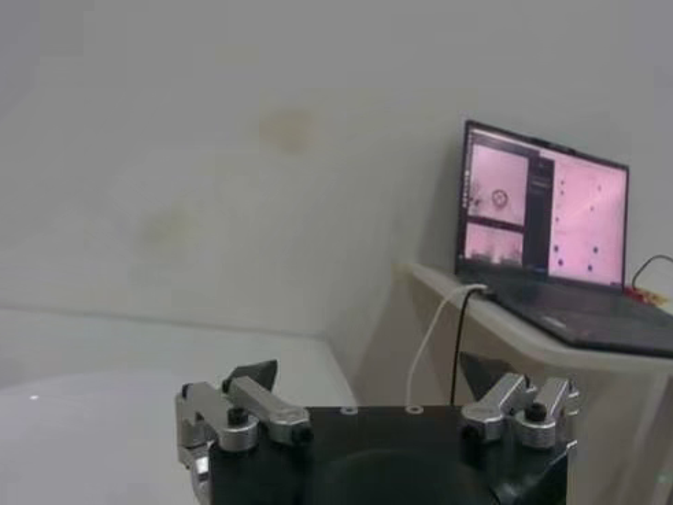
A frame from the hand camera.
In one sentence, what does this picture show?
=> A black and silver robotic gripper points toward a white surface and a pale wall, with an open laptop sitting on a ledge to the right.
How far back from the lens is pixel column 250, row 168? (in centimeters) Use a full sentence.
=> Pixel column 250, row 168 is at a depth of 68 centimetres.
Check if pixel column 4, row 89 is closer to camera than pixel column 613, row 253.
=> yep
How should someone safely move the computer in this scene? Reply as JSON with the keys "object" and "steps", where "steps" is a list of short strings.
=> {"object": "laptop", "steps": ["Unplug the attached cables", "Close the lid gently", "Lift it by the base with both hands"]}
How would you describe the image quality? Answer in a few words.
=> Slightly blurry and dim
